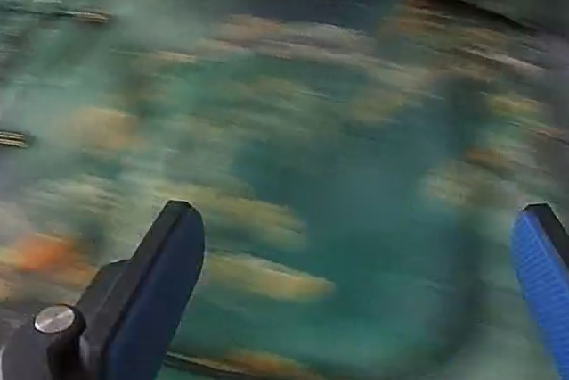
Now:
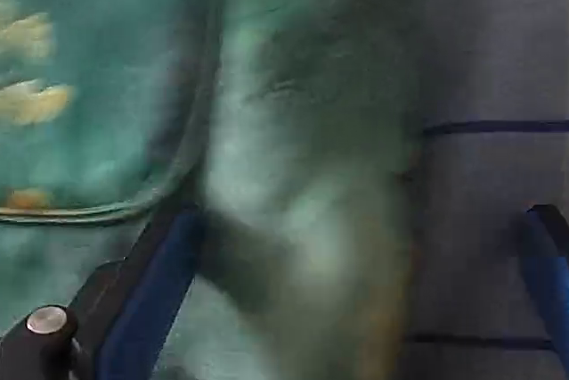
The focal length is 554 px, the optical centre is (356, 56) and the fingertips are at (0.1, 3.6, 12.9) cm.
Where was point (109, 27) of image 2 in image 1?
[366, 241]
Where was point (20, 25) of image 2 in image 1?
[252, 205]
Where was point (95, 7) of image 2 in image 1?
[349, 220]
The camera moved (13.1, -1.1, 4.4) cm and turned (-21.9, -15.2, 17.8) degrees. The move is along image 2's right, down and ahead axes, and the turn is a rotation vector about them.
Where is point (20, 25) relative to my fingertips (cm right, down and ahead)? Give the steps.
Match in image 1: (252, 205)
Lens distortion: too large to triangulate
Estimated depth ≈ 15.5 cm
Right of the camera ≈ -10.9 cm
Down from the camera ≈ -1.0 cm
Offset = (right, down, depth) − fingertips = (-10.9, -1.0, 15.5) − (0.1, 3.6, 12.9) = (-11.0, -4.6, 2.6) cm
Between the fingers? no
